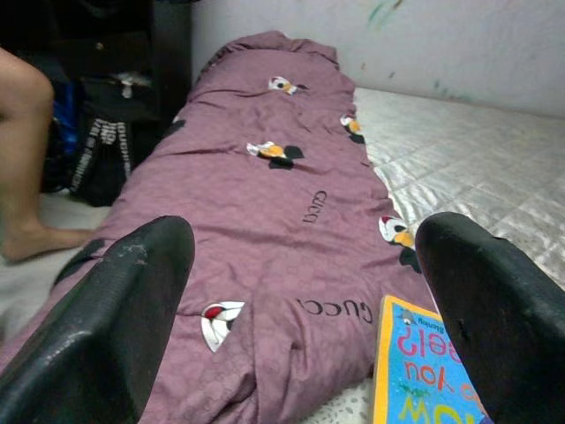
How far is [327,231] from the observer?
568mm

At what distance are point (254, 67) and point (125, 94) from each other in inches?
15.86

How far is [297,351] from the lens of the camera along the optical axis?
340 millimetres

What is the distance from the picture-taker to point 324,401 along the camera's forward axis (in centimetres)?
34.6

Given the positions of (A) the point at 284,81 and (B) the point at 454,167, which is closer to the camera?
(B) the point at 454,167

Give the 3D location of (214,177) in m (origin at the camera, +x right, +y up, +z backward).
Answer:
(-0.131, 0.063, -0.674)

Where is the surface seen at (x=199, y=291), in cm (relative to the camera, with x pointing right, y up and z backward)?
(-10.1, -9.5, -43.3)

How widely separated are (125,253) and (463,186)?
861 mm

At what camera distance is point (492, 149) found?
1.03 m

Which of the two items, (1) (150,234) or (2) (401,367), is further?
(2) (401,367)

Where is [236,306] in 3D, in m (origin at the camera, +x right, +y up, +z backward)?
(-0.056, -0.110, -0.418)

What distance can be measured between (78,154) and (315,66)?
80.1 centimetres

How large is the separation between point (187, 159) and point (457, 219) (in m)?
0.69

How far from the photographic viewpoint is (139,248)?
0.241 ft

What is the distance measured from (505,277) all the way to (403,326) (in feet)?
1.28

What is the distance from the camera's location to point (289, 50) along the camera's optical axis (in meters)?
1.26

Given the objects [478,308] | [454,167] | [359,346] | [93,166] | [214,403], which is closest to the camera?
[478,308]

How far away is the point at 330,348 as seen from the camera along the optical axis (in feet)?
1.15

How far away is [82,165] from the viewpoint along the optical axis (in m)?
1.08

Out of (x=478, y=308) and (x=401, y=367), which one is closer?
(x=478, y=308)

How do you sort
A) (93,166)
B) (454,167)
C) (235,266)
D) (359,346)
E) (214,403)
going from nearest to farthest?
1. (214,403)
2. (359,346)
3. (235,266)
4. (454,167)
5. (93,166)

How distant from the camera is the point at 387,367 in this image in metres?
0.38

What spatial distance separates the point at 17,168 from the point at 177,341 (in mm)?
732
